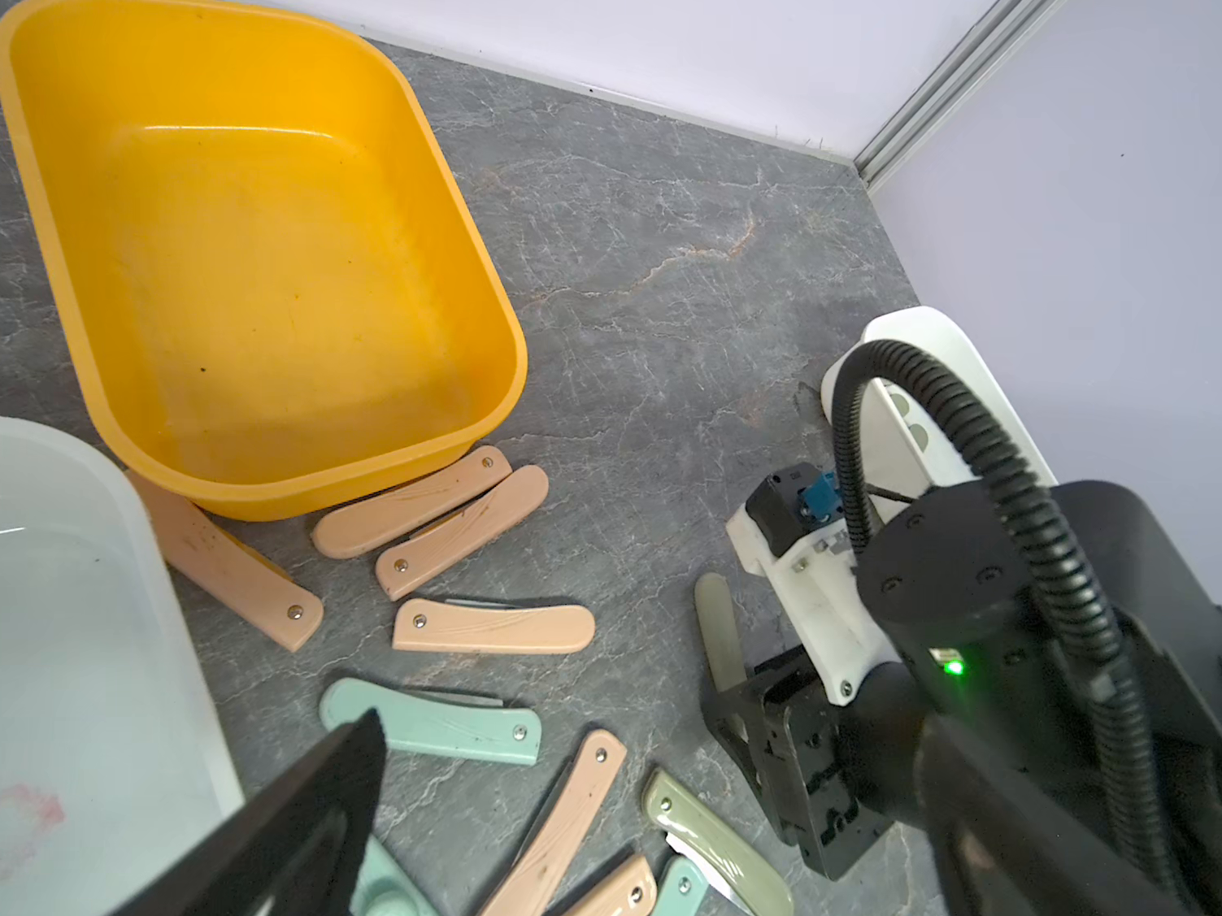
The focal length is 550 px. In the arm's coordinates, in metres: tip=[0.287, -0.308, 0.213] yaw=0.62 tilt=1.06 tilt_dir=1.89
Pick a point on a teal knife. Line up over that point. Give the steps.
Teal knife: at (455, 726)
Spot straight below the gripper: (432, 766)
Gap right in the image ≈ 0.007 m
Gap up in the image ≈ 0.015 m
Image right, in the arm's axes = (cos(yaw), sin(yaw)) = (cos(0.62), sin(0.62)) = (0.814, 0.581)
Image up, in the arm's axes = (-sin(yaw), cos(yaw)) = (-0.581, 0.814)
Move = gap right · image right + gap up · image up = 0.007 · (0.814, 0.581) + 0.015 · (-0.581, 0.814) = (-0.003, 0.016) m
Target = tip + move = (0.287, -0.308) + (-0.003, 0.016) = (0.284, -0.292) m
Length of the move = √((-0.003)² + 0.016²) = 0.016 m
Already lined up (within 0.02 m)? 0.016 < 0.02, so yes
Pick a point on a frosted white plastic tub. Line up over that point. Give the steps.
Frosted white plastic tub: at (37, 773)
Spot straight below the gripper: (432, 766)
Gap right in the image ≈ -0.134 m
Gap up in the image ≈ -0.003 m
Image right, in the arm's axes = (cos(yaw), sin(yaw)) = (cos(0.62), sin(0.62)) = (0.814, 0.581)
Image up, in the arm's axes = (-sin(yaw), cos(yaw)) = (-0.581, 0.814)
Move = gap right · image right + gap up · image up = -0.134 · (0.814, 0.581) + (-0.003) · (-0.581, 0.814) = (-0.107, -0.080) m
Target = tip + move = (0.287, -0.308) + (-0.107, -0.080) = (0.180, -0.388) m
Length of the move = √((-0.107)² + (-0.080)²) = 0.134 m
Already lined up (within 0.02 m)? 0.134 ≥ 0.02, so no
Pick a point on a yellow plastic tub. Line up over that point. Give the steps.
Yellow plastic tub: at (293, 330)
Spot straight below the gripper: (432, 766)
Gap right in the image ≈ -0.105 m
Gap up in the image ≈ 0.190 m
Image right, in the arm's axes = (cos(yaw), sin(yaw)) = (cos(0.62), sin(0.62)) = (0.814, 0.581)
Image up, in the arm's axes = (-sin(yaw), cos(yaw)) = (-0.581, 0.814)
Move = gap right · image right + gap up · image up = -0.105 · (0.814, 0.581) + 0.190 · (-0.581, 0.814) = (-0.196, 0.094) m
Target = tip + move = (0.287, -0.308) + (-0.196, 0.094) = (0.091, -0.214) m
Length of the move = √((-0.196)² + 0.094²) = 0.217 m
Already lined up (within 0.02 m)? 0.217 ≥ 0.02, so no
